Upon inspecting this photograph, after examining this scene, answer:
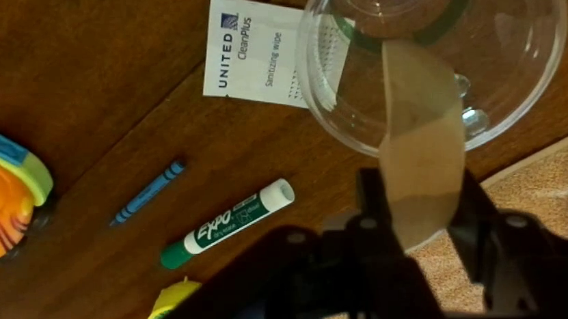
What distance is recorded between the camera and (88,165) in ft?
1.151

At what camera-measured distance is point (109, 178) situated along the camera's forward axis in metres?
0.359

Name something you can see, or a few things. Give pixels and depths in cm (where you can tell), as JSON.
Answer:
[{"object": "clear cup", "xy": [503, 16]}, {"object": "white wipe packet", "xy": [258, 52], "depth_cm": 28.9}, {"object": "blue crayon", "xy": [149, 192], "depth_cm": 35.7}, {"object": "wooden block", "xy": [422, 137], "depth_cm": 14.8}]

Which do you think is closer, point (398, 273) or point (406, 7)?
point (398, 273)

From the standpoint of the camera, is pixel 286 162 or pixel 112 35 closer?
pixel 112 35

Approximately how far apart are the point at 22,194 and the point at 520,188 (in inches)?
13.20

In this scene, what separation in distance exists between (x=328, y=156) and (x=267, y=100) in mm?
62

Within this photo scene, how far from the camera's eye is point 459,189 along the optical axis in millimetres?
148

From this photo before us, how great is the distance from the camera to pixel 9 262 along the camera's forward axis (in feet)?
1.354

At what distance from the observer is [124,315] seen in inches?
18.23

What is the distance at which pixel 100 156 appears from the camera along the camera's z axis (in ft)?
1.134

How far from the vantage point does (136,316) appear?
18.31 inches

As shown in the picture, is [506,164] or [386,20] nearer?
[386,20]

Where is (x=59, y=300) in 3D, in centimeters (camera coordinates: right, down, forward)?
(-18.8, 11.9, 44.8)

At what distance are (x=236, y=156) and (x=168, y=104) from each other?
0.058 m

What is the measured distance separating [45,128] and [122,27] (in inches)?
3.68

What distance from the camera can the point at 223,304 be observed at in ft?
0.326

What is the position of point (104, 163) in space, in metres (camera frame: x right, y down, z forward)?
(-0.120, 0.002, 0.350)
